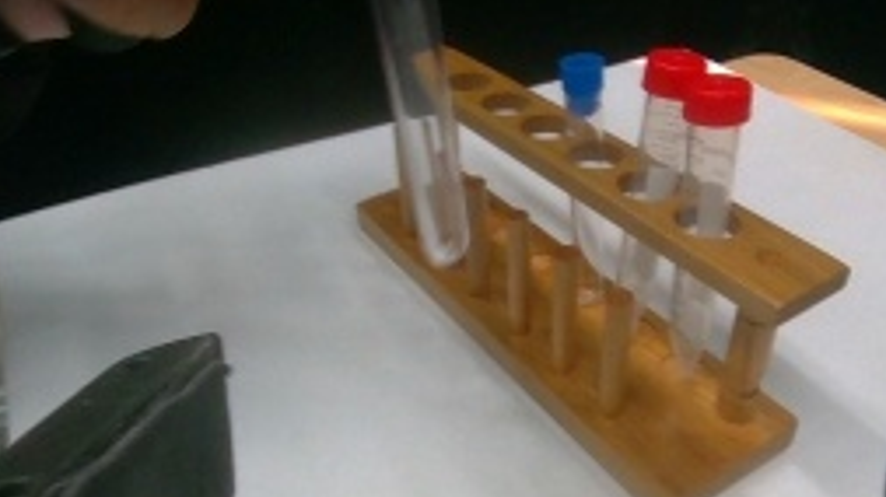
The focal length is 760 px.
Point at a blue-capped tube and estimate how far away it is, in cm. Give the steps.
Position in the image: (414, 68)
Endpoints: (388, 91), (447, 81)
Apparent span = √((447 - 388)² + (91 - 81)²) = 60 px
Real span ≈ 1.3 cm
Depth = focal length × real span / apparent span = 760 × 1.3 / 60 = 16.5 cm
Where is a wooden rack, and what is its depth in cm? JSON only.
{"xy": [681, 428], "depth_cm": 28.5}
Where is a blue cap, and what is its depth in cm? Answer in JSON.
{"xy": [583, 64], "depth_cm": 28.2}
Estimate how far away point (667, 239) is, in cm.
25.8
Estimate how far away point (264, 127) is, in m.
1.262
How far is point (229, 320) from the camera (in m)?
0.367
